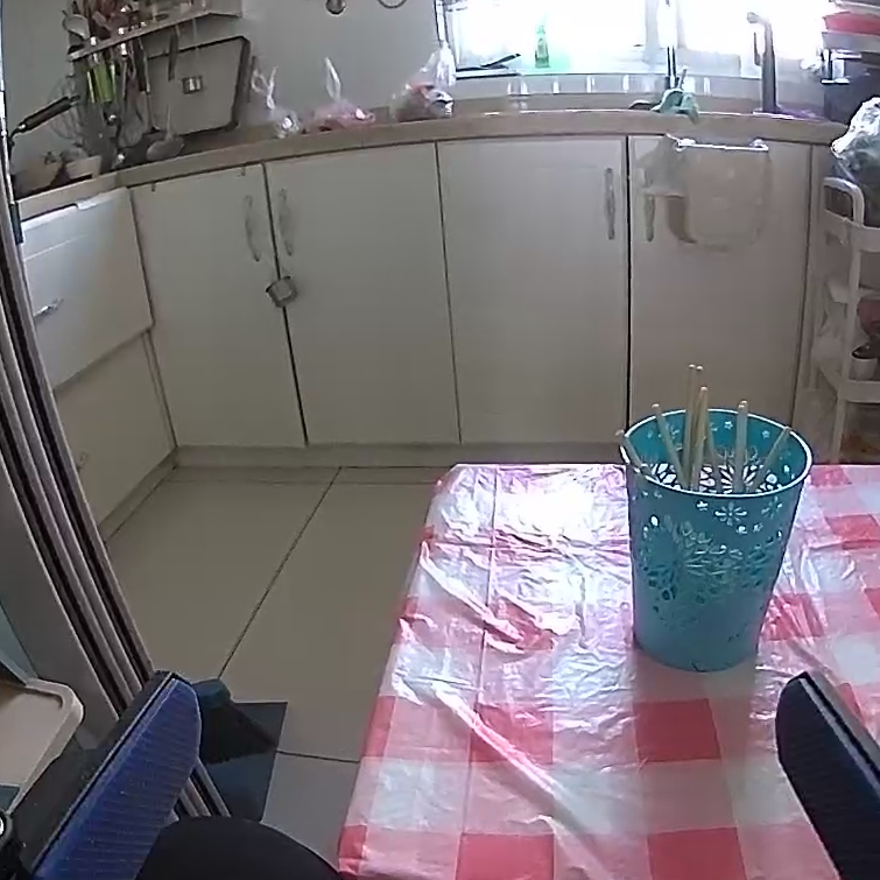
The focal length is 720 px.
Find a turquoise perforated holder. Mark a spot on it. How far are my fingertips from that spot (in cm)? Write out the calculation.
Where the fingertips would meet: pixel (481, 662), depth ≈ 13.1 cm
Turquoise perforated holder: pixel (711, 554), depth ≈ 43.8 cm
Forward = object depth - fingertip depth = 43.8 - 13.1 = 30.7 cm
Right of the fingertips ≈ 14.6 cm
Down from the fingertips ≈ 1.5 cm
Straight-line distance = √(forward² + right² + down²) = √(30.7² + 14.6² + 1.5²) = 34.0 cm
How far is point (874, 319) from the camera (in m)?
1.234
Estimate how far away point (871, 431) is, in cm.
125.5
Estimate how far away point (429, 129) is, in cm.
128.0
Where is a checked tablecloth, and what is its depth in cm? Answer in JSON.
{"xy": [548, 769], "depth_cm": 42.8}
